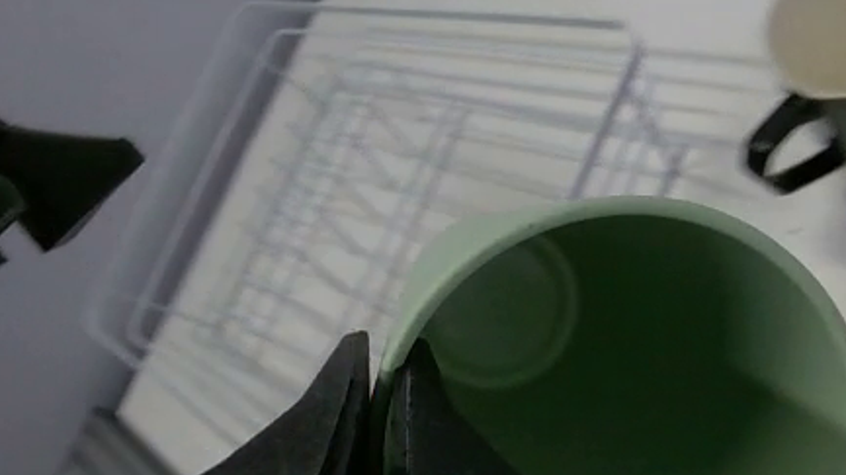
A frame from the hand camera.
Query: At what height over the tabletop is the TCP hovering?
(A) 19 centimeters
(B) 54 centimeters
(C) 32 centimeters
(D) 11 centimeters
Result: C
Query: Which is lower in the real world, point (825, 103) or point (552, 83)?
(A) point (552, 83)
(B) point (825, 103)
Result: A
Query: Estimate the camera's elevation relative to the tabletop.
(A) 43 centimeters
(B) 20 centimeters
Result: A
